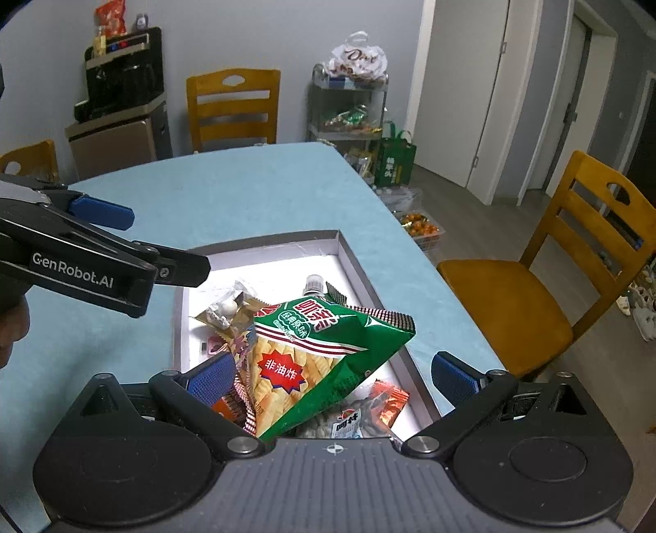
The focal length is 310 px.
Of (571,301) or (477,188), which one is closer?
(571,301)

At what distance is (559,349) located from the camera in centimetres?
69.4

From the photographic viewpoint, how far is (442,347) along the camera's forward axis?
0.29m

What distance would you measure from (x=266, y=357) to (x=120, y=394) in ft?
0.37

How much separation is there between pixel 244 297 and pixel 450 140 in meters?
2.54

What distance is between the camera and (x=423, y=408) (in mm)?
221

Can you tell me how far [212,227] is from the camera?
410mm

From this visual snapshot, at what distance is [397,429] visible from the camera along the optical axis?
222 millimetres

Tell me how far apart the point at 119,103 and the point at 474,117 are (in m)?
2.37

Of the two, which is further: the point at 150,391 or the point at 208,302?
the point at 208,302

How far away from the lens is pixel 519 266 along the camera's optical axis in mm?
938

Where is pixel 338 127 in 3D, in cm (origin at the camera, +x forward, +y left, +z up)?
(132.5, -1.6, 73.7)

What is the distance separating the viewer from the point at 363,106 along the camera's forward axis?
133.8 cm

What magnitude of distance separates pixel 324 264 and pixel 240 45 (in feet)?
4.42

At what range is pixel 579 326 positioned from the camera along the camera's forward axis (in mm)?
730

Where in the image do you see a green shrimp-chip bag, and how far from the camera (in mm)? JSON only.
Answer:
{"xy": [324, 352], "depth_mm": 186}

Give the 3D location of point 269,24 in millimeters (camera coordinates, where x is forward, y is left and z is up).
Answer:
(1006, 303, 1186)

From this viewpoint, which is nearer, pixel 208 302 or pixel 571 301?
pixel 208 302
